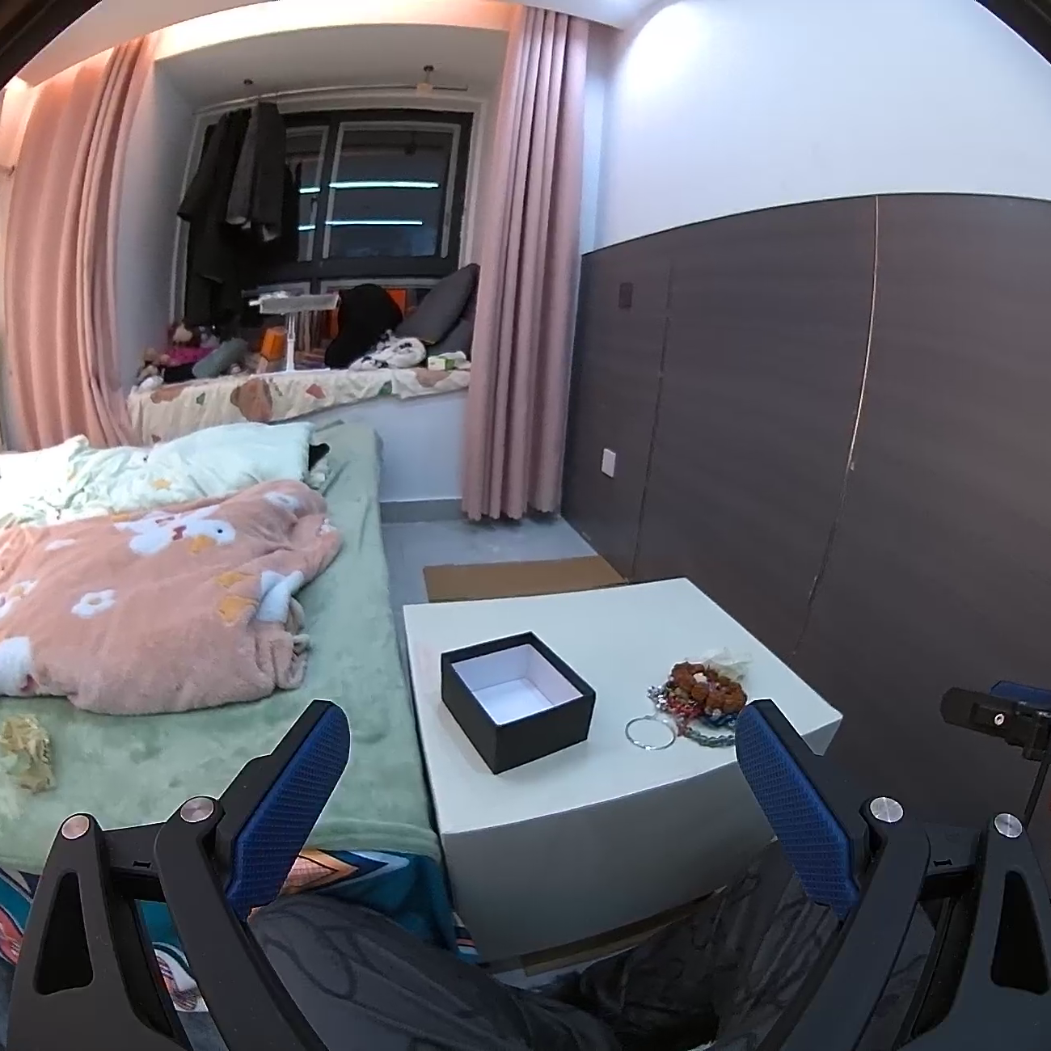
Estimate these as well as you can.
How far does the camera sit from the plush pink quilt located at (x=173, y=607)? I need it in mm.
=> 438mm
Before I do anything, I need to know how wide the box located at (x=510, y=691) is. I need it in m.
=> 0.120m
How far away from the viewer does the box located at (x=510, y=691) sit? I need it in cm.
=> 50.7cm
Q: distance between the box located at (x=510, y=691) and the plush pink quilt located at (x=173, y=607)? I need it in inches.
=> 15.3in
